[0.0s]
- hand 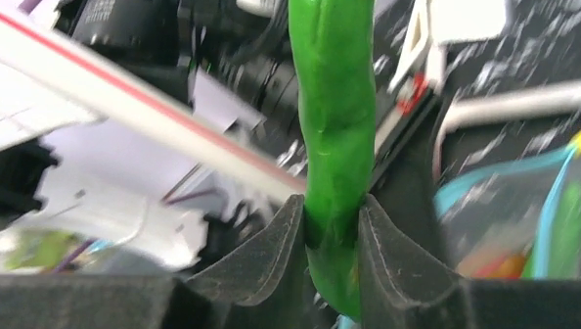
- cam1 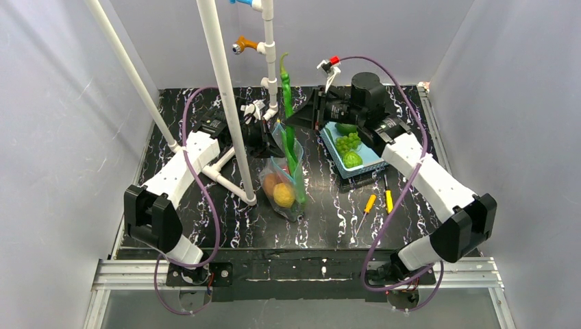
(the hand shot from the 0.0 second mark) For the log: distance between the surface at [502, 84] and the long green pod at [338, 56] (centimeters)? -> They're about 49.2 cm apart.
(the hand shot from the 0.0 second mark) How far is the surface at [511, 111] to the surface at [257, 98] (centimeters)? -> About 35.3 cm apart.
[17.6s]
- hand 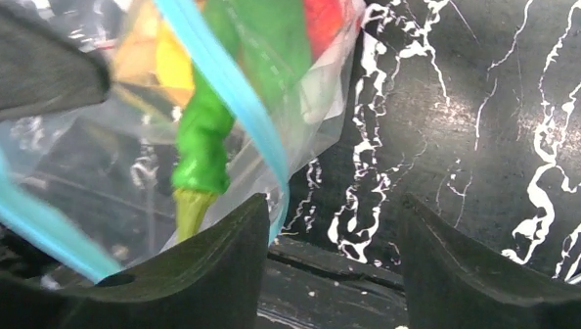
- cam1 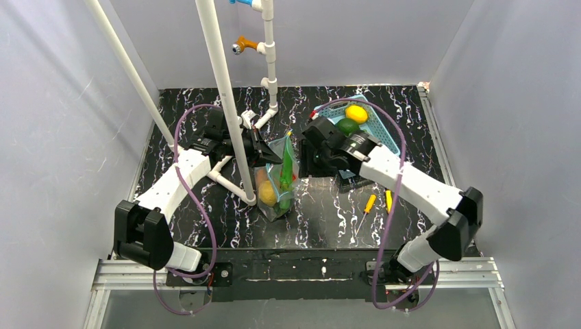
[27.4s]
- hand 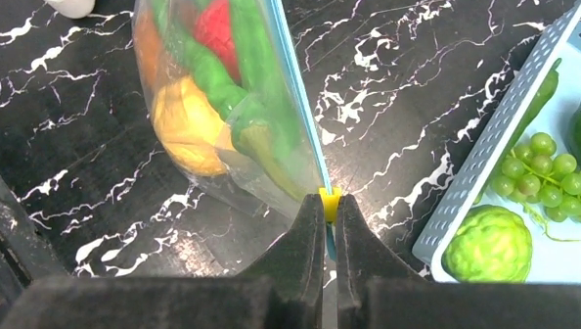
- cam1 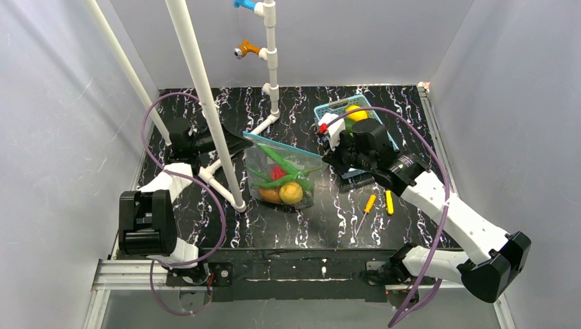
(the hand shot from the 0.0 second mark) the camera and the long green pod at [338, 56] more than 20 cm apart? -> nope
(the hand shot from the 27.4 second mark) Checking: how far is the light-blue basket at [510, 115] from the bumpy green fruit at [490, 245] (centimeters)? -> It comes to 11.1 cm.
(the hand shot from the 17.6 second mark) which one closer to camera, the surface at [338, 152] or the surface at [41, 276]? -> Closer: the surface at [338, 152]
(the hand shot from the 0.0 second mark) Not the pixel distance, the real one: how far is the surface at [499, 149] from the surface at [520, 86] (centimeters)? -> Roughly 8.7 cm.
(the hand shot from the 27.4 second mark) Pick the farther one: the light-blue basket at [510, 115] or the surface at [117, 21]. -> The surface at [117, 21] is the farther one.
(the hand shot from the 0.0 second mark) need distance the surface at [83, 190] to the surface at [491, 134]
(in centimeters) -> Just about 46.2 cm.
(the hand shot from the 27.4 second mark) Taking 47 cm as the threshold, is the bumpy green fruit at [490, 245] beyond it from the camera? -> nope
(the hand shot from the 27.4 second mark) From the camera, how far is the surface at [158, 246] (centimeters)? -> It's about 37.7 cm away.
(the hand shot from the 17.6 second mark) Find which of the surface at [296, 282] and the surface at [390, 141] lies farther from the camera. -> That's the surface at [296, 282].
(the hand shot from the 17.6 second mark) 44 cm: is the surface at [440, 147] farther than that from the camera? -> nope
